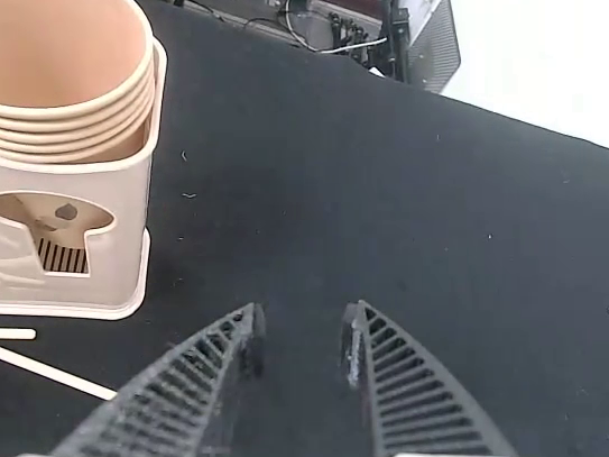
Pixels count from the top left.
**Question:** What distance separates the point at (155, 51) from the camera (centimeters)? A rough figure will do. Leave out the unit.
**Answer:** 20

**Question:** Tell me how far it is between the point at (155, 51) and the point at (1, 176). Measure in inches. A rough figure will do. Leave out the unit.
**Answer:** 3

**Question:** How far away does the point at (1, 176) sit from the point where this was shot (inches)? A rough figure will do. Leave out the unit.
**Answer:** 7

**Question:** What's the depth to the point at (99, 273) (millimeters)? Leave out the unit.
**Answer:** 268

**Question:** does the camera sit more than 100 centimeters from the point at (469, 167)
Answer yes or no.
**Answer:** no

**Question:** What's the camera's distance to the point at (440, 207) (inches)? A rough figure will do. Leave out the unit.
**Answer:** 16

